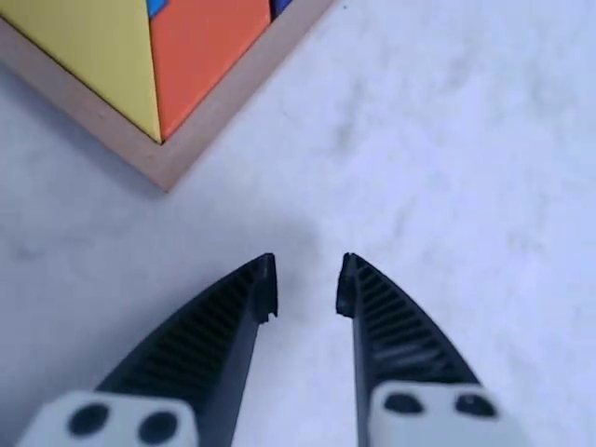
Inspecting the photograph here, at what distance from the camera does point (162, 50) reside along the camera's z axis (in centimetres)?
13.2

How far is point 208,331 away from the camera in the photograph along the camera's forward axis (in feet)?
0.32

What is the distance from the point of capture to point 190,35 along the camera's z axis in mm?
134

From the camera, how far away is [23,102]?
0.14 m

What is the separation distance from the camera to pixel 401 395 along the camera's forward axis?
3.02 inches

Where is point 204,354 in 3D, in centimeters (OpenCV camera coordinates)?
(-2.2, 2.8, 9.2)

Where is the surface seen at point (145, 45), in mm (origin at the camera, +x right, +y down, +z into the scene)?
(-50, -56, 131)

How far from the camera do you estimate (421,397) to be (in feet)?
0.25

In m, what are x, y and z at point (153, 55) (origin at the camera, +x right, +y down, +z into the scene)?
(-0.048, -0.053, 0.133)

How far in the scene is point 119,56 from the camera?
0.13 metres

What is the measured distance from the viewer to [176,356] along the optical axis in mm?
90

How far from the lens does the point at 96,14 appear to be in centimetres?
12.9
